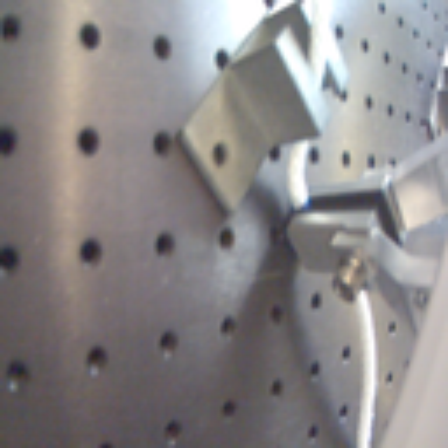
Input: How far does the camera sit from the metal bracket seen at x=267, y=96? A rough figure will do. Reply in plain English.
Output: The distance between the camera and the metal bracket seen at x=267, y=96 comes out to 13 cm.
